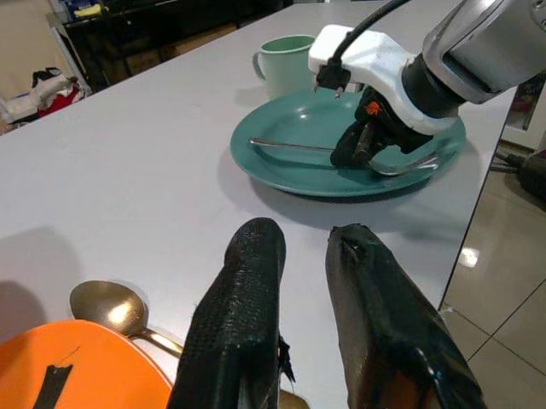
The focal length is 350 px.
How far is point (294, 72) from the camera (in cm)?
43.6
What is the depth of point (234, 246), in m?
0.083
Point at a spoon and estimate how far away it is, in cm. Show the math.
Position in the image: (105, 302)
Edges: (122, 334), (137, 295)
Apparent span = √((137 − 122)² + (334 − 295)²) = 42 px
Actual span ≈ 3.0 cm
Depth = focal length × actual span ÷ apparent span = 350 × 3.0 ÷ 42 = 25.0 cm
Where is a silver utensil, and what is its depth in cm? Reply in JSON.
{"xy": [427, 162], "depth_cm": 30.7}
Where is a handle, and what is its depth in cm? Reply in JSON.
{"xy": [147, 334], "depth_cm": 22.8}
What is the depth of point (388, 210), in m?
0.290
